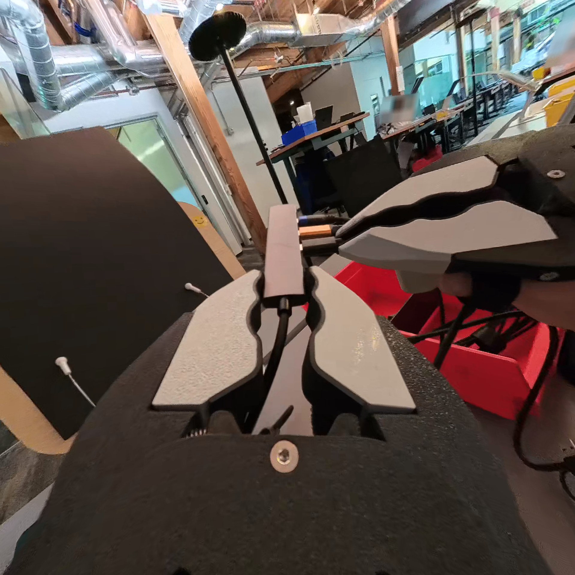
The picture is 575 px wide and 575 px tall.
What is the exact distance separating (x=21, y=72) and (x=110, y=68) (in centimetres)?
75.8

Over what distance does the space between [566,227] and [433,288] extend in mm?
61

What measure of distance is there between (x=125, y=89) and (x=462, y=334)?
4562 mm

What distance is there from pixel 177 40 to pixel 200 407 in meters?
3.549

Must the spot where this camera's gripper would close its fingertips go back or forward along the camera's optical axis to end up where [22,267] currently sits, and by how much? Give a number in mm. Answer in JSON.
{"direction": "forward", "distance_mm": 160}

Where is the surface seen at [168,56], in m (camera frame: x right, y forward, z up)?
(-1.175, 2.381, 2.283)

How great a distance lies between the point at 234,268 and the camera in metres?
0.430

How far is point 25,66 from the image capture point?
2028mm

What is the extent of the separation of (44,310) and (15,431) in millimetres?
134

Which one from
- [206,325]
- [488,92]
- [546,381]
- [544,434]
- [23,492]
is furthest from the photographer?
[488,92]

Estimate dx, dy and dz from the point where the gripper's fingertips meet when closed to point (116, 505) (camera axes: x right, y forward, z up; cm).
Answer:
(-2.9, -10.2, -4.7)

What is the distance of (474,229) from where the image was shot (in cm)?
11.5

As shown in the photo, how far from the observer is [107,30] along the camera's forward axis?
221.0 centimetres

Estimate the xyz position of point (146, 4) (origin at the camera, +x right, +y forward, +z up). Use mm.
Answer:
(-1173, 2004, 2350)

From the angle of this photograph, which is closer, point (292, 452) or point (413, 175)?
point (292, 452)

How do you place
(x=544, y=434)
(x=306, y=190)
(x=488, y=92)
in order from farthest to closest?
(x=488, y=92) > (x=306, y=190) > (x=544, y=434)

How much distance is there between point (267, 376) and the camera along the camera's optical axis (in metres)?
0.101

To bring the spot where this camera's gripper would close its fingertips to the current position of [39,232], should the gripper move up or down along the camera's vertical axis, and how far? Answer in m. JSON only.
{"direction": "up", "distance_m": 0.065}

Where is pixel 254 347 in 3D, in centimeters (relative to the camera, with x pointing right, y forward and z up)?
(-1.1, 7.9, -2.0)

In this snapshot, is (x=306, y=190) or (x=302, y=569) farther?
(x=306, y=190)

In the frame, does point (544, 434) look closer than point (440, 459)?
No

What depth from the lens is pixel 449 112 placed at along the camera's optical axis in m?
4.065

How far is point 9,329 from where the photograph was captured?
282 millimetres

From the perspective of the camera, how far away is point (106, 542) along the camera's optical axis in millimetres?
39

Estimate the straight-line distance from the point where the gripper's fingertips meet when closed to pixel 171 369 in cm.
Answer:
8.6

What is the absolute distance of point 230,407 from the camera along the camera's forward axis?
0.222 ft

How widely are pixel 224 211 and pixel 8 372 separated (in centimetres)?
490.4
